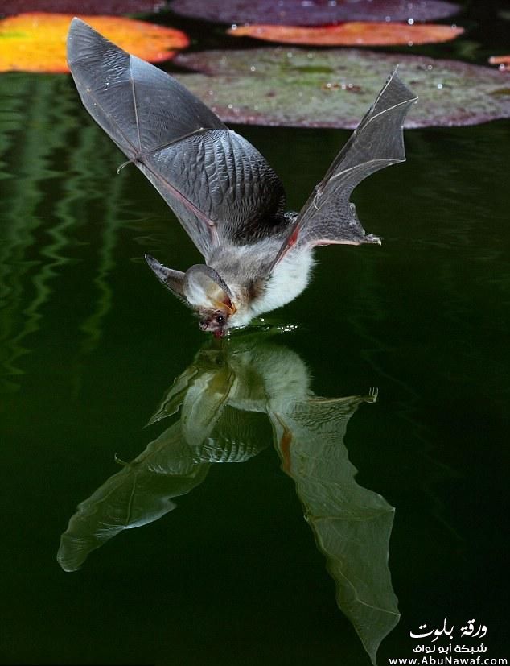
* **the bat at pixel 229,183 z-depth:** 24.9 in
